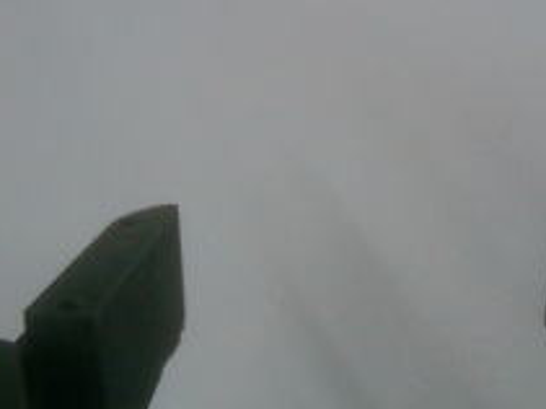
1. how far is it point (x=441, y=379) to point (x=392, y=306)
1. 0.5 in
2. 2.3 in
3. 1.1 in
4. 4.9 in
3
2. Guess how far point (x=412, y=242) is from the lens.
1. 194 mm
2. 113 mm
1
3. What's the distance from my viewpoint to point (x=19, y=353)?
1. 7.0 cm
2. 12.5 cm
1
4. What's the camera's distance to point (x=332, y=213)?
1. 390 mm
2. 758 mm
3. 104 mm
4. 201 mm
4
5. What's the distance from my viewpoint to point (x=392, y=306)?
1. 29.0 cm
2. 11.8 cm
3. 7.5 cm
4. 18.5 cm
4
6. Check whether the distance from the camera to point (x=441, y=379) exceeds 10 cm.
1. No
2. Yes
2
